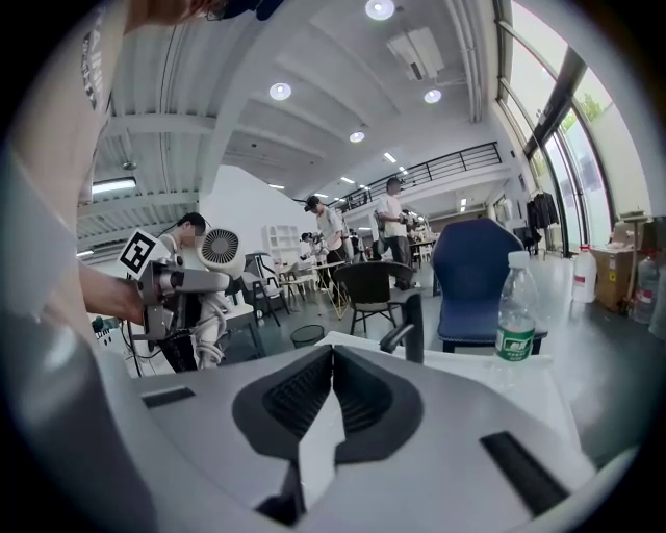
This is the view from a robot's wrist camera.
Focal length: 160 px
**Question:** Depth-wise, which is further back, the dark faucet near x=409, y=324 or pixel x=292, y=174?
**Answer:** That would be pixel x=292, y=174.

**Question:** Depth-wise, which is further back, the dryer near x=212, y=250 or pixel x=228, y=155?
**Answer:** That would be pixel x=228, y=155.

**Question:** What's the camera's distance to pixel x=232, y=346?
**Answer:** Roughly 121.4 centimeters.

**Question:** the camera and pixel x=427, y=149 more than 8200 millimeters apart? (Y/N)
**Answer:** N.

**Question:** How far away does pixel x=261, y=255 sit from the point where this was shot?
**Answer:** That's 258.2 centimeters.

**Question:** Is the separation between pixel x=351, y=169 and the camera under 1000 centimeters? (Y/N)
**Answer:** Y.

